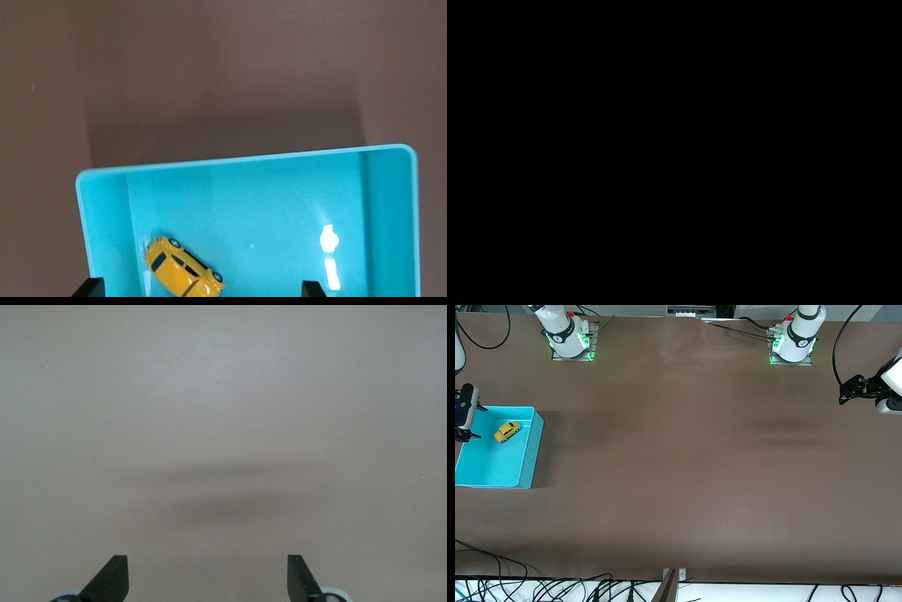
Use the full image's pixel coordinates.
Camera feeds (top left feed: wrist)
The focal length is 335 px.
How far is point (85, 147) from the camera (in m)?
0.424
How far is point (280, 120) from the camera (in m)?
0.402
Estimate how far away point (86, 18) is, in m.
0.404
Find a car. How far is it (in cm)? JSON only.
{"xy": [183, 271], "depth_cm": 39.4}
